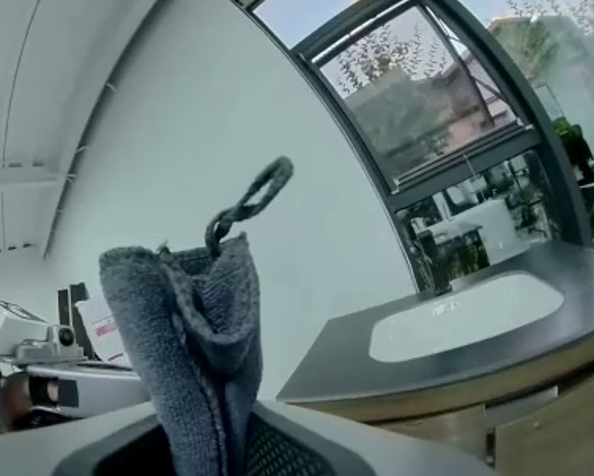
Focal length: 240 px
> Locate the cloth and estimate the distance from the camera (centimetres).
(194, 391), 6.2 centimeters
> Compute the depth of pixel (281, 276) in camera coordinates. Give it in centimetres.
100.8 centimeters
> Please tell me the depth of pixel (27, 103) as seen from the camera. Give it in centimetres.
96.5 centimeters
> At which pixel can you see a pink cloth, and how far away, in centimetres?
I can't see the pink cloth here.
